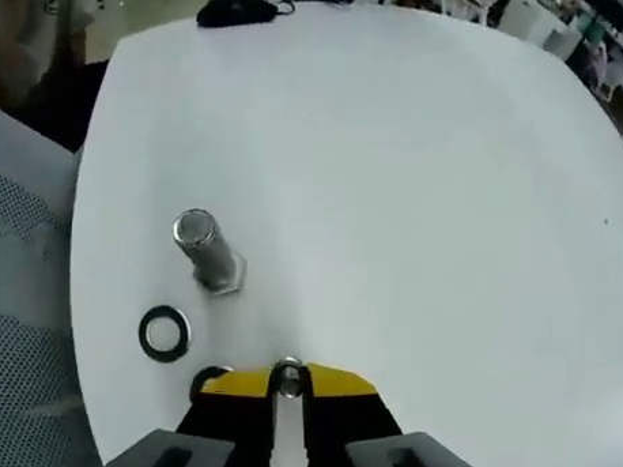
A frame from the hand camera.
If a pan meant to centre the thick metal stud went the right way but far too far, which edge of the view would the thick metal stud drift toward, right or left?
Right
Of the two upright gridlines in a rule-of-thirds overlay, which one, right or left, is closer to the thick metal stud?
Left
